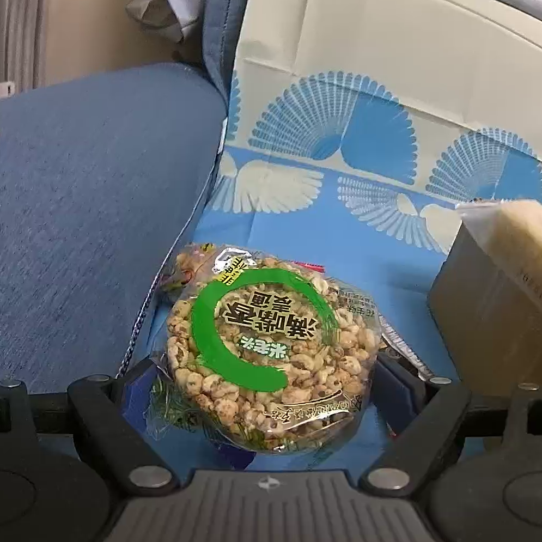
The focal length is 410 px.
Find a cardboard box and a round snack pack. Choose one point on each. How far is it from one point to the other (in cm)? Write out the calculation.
Cardboard box: pixel (499, 339), depth ≈ 28.4 cm
Round snack pack: pixel (272, 346), depth ≈ 13.5 cm
Difference across the image ≈ 18.4 cm
Depth difference = 28.4 − 13.5 = 14.9 cm
Straight-line distance = √(difference across the image² + depth difference²) = √(18.4² + 14.9²) = 23.7 cm
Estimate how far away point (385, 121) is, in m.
0.610
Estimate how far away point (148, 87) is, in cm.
39.1
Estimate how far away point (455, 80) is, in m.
0.587
